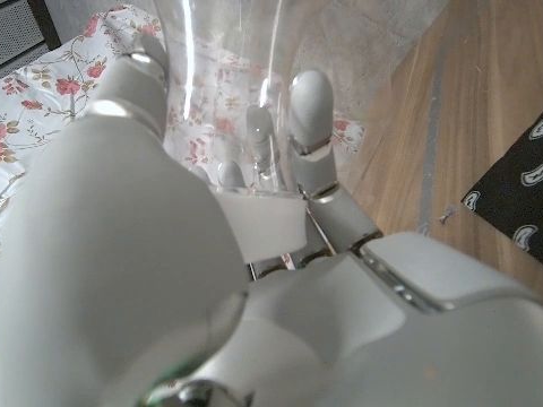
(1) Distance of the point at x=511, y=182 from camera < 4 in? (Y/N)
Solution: N
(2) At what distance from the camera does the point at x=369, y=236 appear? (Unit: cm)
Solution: Estimated at 10.5 cm.
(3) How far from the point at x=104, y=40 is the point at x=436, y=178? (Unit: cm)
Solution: Just about 87.4 cm.
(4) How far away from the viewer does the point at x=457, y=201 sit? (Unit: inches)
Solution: 11.1 in, roughly.
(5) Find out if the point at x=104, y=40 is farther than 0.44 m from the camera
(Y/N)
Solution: Y
